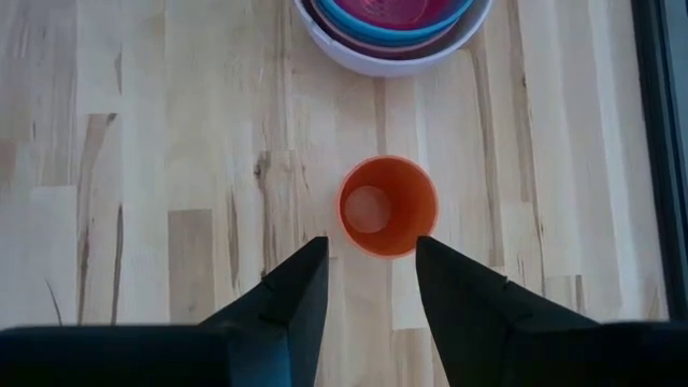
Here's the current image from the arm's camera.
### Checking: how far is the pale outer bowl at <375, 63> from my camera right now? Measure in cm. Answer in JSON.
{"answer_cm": 29}

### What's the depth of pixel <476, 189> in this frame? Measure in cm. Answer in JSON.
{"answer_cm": 38}

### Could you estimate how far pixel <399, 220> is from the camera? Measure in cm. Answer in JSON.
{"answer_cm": 34}

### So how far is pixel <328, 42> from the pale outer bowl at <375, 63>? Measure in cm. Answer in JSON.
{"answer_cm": 4}

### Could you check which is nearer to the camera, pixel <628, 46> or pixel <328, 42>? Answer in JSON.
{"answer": "pixel <328, 42>"}

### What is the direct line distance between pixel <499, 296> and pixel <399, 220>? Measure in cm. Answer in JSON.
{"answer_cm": 27}

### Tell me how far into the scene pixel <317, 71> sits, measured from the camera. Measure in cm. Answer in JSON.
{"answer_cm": 38}

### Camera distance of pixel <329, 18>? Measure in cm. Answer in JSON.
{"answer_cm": 28}

